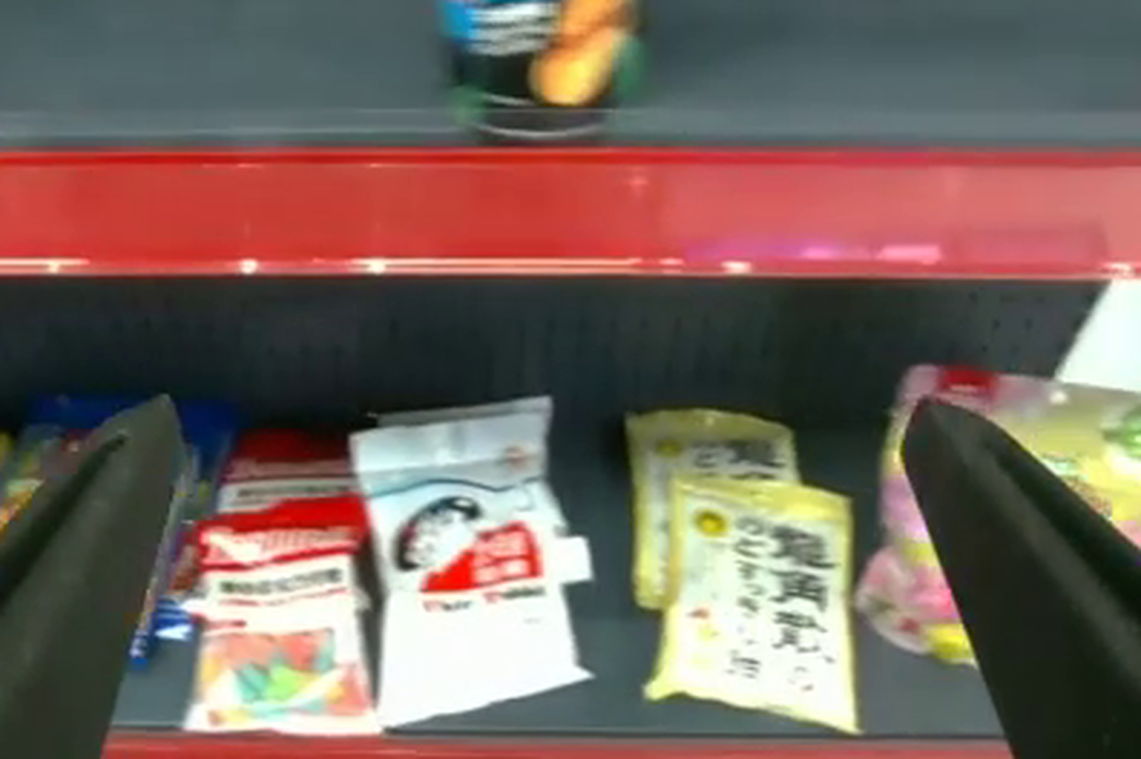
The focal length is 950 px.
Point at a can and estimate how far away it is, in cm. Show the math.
Position in the image: (541, 1)
Edge pixels: (446, 44), (639, 44)
Size in pixels = 639 - 446 = 193 px
True size ≈ 6.1 cm
Depth = focal length × true size / size in pixels = 950 × 6.1 / 193 = 30.0 cm
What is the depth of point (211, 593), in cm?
65.4
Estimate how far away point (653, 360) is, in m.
0.76
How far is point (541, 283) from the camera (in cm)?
71.3
